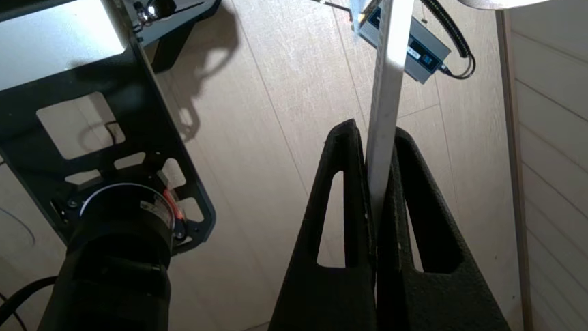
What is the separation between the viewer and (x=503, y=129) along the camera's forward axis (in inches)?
45.54

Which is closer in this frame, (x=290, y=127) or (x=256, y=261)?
(x=290, y=127)

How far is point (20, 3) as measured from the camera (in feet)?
1.193

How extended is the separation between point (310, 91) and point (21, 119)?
0.707m

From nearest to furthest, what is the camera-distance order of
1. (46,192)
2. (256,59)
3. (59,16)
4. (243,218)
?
(59,16) < (46,192) < (256,59) < (243,218)

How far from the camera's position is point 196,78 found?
100.3 centimetres

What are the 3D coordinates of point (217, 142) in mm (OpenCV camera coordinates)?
(-182, -58, 1082)

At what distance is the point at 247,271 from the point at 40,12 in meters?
1.015

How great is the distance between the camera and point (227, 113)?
1050 millimetres

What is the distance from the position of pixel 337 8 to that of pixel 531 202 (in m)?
0.761

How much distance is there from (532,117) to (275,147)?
0.633m

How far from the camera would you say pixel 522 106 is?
1.051 metres

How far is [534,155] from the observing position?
1.070m

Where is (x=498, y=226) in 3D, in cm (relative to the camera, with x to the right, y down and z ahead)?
(62.9, 18.5, 130.8)

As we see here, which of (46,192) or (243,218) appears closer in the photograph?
(46,192)

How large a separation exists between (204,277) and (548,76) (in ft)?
3.328

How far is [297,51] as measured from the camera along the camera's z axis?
99.7 cm

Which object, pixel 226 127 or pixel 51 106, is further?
pixel 226 127

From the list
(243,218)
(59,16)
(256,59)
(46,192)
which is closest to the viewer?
(59,16)

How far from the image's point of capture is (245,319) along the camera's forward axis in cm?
136.9

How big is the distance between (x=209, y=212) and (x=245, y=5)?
59.6cm

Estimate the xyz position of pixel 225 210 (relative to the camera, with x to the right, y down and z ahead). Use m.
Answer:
(-0.176, 0.116, 1.179)

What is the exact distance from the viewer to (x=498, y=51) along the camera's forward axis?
105.4cm
